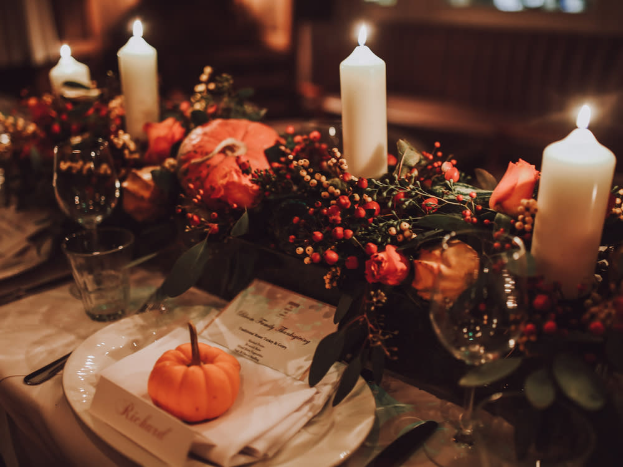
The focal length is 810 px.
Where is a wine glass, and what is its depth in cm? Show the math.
Pixel: (85, 180)
Endpoints: (79, 136), (94, 233)
Size in pixels = sqrt((94 - 79)^2 + (233 - 136)^2) = 98 px
Physical size: about 11.5 cm
Depth = focal length * physical size / size in pixels = 810 * 11.5 / 98 = 95.1 cm
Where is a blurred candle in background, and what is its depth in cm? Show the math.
Pixel: (572, 206)
Endpoints: (565, 296), (585, 105)
Size in pixels = sqrt((585 - 565)^2 + (296 - 105)^2) = 192 px
Physical size: about 16.2 cm
Depth = focal length * physical size / size in pixels = 810 * 16.2 / 192 = 68.3 cm
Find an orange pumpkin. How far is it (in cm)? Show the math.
Pixel: (194, 381)
Endpoints: (147, 386), (239, 376)
Size in pixels = sqrt((239 - 147)^2 + (386 - 376)^2) = 93 px
Physical size: about 8.2 cm
Depth = focal length * physical size / size in pixels = 810 * 8.2 / 93 = 71.4 cm
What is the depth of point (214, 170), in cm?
86.8
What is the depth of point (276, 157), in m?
0.90
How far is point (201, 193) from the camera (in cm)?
86.6
